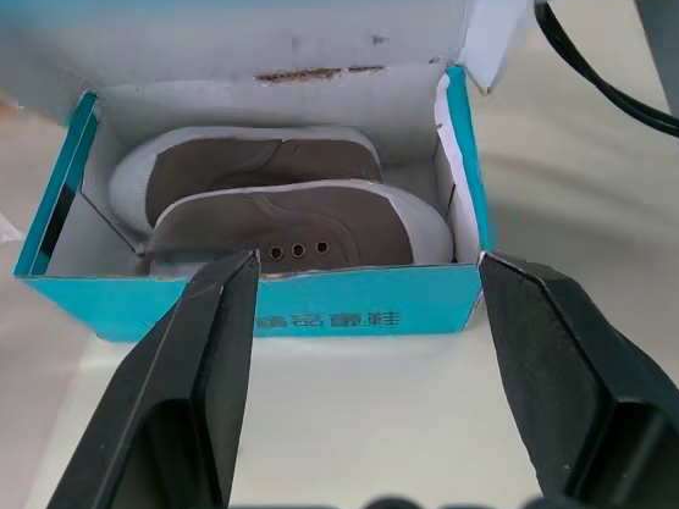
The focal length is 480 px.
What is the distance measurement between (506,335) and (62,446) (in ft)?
0.81

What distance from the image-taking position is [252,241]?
0.22m

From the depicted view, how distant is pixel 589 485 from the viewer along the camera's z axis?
0.222ft

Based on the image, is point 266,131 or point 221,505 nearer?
point 221,505

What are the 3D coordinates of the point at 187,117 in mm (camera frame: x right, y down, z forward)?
(-82, -74, 255)

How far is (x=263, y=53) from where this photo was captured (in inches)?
8.92

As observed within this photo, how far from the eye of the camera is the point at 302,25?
0.693 ft

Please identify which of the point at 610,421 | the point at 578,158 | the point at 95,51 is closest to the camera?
the point at 610,421

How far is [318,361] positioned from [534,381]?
17.9cm

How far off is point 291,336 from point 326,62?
0.462 feet

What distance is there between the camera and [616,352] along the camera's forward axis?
0.07 meters

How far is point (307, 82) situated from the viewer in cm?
24.4

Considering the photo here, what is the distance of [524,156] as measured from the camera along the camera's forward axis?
30.0cm

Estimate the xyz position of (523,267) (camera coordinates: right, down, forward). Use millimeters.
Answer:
(33, 2, 86)

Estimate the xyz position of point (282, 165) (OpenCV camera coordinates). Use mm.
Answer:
(-30, -47, 249)

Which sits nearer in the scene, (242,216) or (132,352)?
(132,352)

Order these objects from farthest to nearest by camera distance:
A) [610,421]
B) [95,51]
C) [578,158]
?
[578,158], [95,51], [610,421]

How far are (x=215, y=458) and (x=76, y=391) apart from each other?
23.7cm

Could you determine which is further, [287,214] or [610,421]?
[287,214]

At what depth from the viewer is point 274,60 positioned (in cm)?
23.1

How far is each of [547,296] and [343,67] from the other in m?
0.19

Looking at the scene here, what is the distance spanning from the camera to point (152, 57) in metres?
0.23
